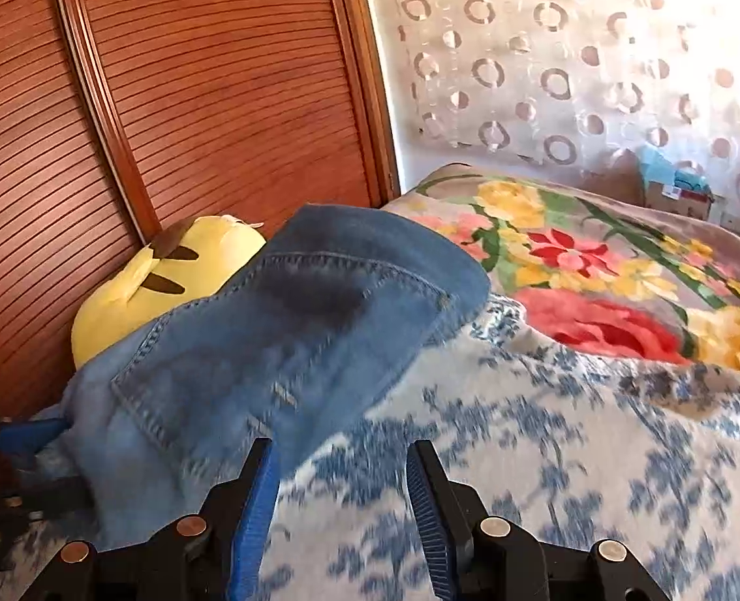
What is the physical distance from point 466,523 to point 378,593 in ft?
0.267

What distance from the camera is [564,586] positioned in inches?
2.25

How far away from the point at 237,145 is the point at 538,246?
2.167 ft

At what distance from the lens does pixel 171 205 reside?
0.657m

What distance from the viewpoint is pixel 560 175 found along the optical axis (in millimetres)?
1625

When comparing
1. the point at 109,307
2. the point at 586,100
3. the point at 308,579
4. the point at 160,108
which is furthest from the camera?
the point at 586,100

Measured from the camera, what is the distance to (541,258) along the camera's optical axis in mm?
782

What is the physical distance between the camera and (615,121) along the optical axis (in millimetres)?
1340

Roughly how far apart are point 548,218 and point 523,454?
884mm

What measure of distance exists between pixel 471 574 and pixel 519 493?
3.96 inches

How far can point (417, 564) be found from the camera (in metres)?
0.131

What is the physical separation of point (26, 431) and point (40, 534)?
0.057 meters

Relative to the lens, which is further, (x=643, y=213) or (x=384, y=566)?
(x=643, y=213)

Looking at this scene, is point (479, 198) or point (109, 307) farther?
point (479, 198)

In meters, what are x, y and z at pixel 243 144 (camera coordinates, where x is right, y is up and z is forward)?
(-0.252, 0.326, 0.756)

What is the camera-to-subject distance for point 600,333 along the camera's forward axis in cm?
57.3

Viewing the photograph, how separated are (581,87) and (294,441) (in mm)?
1788

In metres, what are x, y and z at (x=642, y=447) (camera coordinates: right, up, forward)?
(0.134, -0.066, 0.154)

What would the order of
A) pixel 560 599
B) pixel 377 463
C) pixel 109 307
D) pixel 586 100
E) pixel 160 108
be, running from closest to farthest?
pixel 560 599 < pixel 377 463 < pixel 109 307 < pixel 160 108 < pixel 586 100

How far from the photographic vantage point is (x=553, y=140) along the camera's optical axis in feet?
5.119

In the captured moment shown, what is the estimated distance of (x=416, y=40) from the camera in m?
1.622

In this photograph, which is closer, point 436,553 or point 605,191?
point 436,553

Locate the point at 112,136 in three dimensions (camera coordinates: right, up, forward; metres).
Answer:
(-0.414, 0.288, 0.529)
